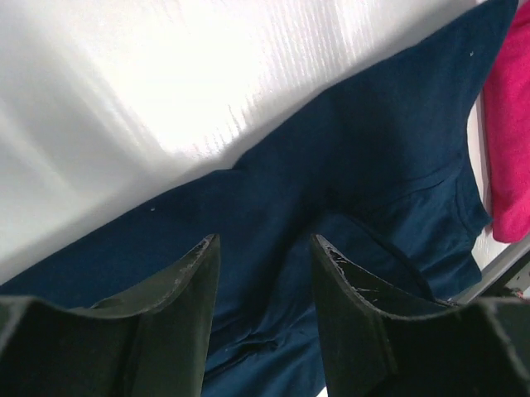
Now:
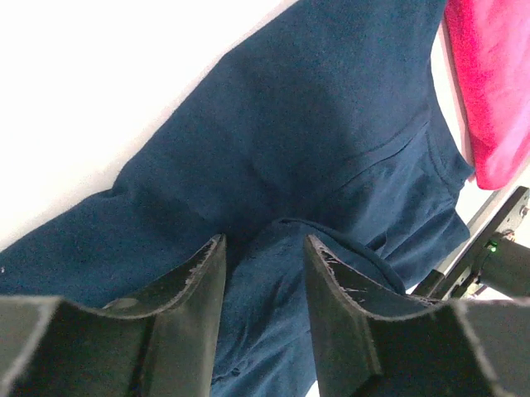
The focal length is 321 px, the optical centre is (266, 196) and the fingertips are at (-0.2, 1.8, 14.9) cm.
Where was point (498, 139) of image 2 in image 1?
[515, 196]
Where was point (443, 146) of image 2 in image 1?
[468, 194]
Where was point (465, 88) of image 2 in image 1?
[493, 148]
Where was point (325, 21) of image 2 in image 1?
[398, 77]
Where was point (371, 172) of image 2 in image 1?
[410, 198]
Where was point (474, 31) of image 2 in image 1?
[505, 105]
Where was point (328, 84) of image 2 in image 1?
[392, 123]
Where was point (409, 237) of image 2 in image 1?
[429, 267]
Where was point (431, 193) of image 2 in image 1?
[452, 232]
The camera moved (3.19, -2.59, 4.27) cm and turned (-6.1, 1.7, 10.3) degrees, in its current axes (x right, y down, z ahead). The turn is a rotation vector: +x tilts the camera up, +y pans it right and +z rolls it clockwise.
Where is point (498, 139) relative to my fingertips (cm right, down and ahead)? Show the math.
In image 1: (515, 196)
Lens distortion: small
With the camera's turn undone = (515, 196) rotated by (6.1, -1.7, -10.3) degrees = (496, 119)
Disparity in y = 119 - 139 = -20 px
Pixels from centre = 119 - 196 = -77 px
Depth = (focal length * move down - pixels from centre * move ahead) / disparity = (321 * (-2.59) - (-77) * 4.27) / (-20) = (-831.39 - (-328.79)) / (-20) = -502.6 / (-20) = 25.1 cm
Right of the camera ~ 18.5 cm
Down from the camera ~ -4.5 cm
From the fingertips = (right, down, depth) - fingertips = (18.5, -4.5, 25.1) - (-0.2, 1.8, 14.9) = (18.7, -6.3, 10.2) cm
Between the fingers? no
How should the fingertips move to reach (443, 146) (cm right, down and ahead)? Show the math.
In image 1: (468, 194)
Lens distortion: small
With the camera's turn undone = (468, 194) rotated by (6.1, -1.7, -10.3) degrees = (451, 125)
Disparity in y = 125 - 146 = -21 px
Pixels from centre = 125 - 196 = -71 px
Depth = (focal length * move down - pixels from centre * move ahead) / disparity = (321 * (-2.59) - (-71) * 4.27) / (-21) = (-831.39 - (-303.17)) / (-21) = -528.22 / (-21) = 25.2 cm
Right of the camera ~ 14.1 cm
Down from the camera ~ -3.9 cm
From the fingertips = (right, down, depth) - fingertips = (14.1, -3.9, 25.2) - (-0.2, 1.8, 14.9) = (14.3, -5.7, 10.3) cm
Between the fingers? no
